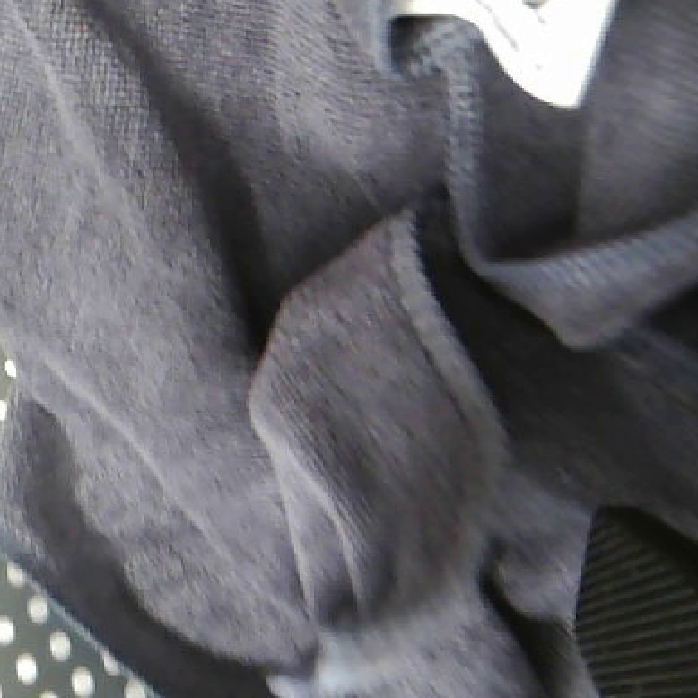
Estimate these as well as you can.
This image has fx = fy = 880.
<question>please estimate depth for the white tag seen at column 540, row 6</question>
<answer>11.0cm</answer>
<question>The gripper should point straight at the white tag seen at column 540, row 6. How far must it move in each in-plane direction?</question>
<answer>right by 3.7cm, up by 7.2cm</answer>
